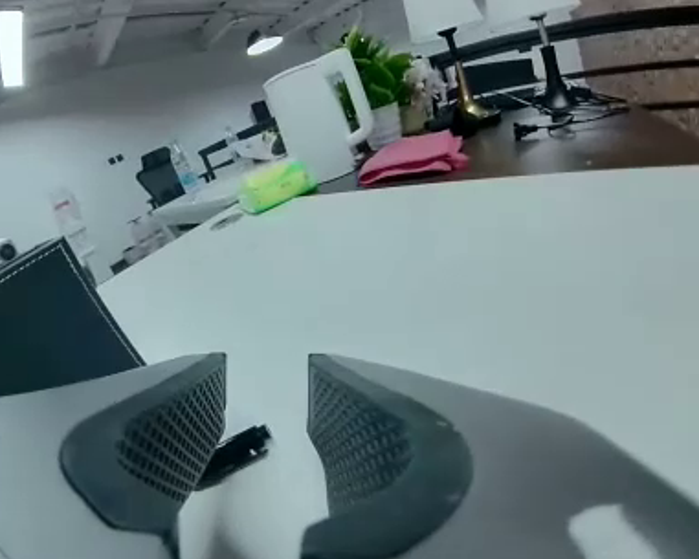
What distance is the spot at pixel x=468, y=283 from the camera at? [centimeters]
19.6 cm
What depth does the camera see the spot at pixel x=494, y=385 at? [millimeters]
132 mm
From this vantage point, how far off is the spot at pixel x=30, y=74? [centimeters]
120.4 cm
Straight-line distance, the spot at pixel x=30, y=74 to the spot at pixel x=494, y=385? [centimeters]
430.9 cm
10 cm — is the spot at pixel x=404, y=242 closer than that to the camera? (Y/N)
N
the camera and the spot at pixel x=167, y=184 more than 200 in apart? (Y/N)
N
